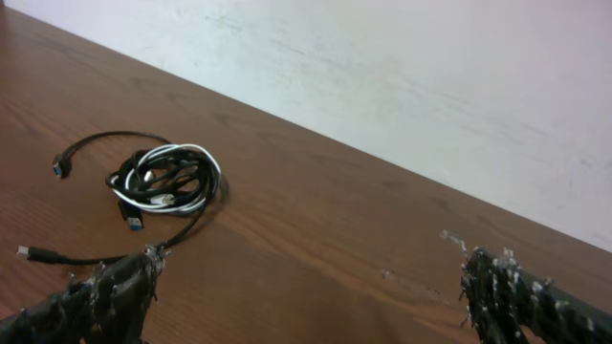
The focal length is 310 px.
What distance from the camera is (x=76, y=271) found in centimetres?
25.4

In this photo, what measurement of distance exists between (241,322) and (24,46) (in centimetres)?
71.3

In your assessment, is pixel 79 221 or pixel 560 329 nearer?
pixel 560 329

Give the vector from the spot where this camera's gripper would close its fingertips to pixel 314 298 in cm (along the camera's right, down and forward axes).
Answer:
(1.1, 8.8, 20.2)

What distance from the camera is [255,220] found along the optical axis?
14.50 inches

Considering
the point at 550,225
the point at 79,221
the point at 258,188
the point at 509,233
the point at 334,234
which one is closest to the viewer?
the point at 79,221

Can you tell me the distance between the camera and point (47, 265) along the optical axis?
0.828 ft

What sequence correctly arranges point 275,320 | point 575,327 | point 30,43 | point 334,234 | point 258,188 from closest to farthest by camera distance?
point 575,327, point 275,320, point 334,234, point 258,188, point 30,43

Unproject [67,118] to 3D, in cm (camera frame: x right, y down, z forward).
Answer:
(-33.7, -7.5, 43.9)

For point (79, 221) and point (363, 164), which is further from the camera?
point (363, 164)

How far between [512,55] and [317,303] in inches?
18.83

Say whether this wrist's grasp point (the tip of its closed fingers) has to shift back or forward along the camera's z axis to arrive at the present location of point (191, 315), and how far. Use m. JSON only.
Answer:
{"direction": "forward", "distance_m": 0.156}

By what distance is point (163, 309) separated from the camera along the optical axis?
0.817 feet

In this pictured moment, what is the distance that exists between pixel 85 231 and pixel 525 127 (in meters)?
0.634

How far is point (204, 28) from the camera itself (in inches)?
24.91

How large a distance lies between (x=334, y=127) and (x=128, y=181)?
39.9 cm

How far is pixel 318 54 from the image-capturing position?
580 millimetres

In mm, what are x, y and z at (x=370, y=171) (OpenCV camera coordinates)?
(122, 2, 561)

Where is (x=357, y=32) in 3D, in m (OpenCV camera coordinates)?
(0.095, -0.242, 0.544)

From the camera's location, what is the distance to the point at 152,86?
61.5 cm

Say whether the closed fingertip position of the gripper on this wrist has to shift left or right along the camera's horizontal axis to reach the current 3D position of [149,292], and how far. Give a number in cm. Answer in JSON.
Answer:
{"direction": "left", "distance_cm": 4.7}

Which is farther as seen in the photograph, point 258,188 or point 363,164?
point 363,164

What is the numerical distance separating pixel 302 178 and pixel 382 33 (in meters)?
0.287

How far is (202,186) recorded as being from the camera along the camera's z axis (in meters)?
0.354

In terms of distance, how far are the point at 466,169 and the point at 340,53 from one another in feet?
1.040

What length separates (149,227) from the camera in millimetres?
315

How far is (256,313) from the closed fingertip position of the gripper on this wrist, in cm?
19.9
